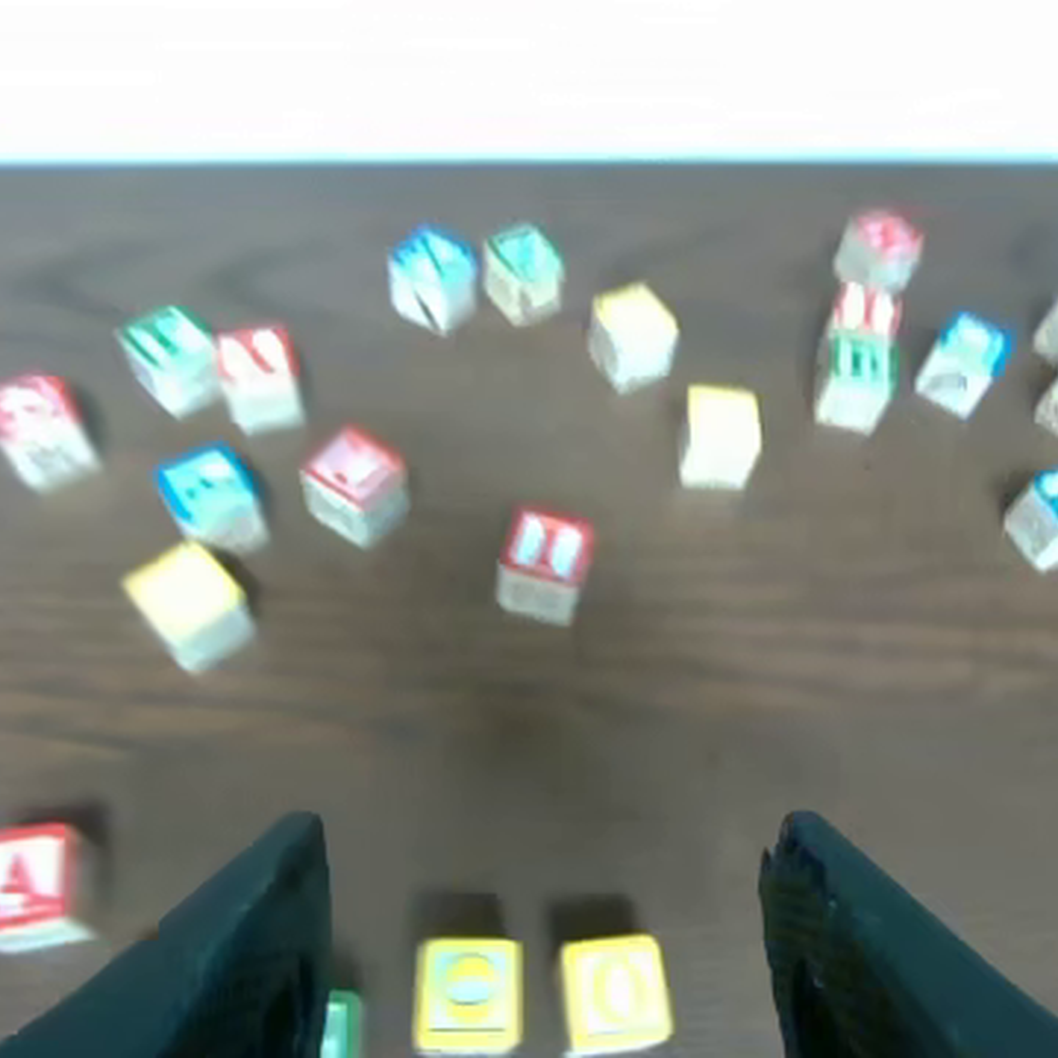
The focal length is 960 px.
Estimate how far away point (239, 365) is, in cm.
41.1
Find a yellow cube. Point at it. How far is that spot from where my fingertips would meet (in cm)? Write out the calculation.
Where the fingertips would meet: at (532, 868), depth ≈ 9.5 cm
Yellow cube: at (465, 994), depth ≈ 28.4 cm
Ahead = object depth − fingertip depth = 28.4 − 9.5 = 18.9 cm
Right of the fingertips ≈ -2.2 cm
Down from the fingertips ≈ 10.5 cm
Straight-line distance = √(ahead² + right² + down²) = √(18.9² + (-2.2)² + 10.5²) = 21.7 cm
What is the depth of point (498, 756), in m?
0.357
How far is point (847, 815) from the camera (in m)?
0.357
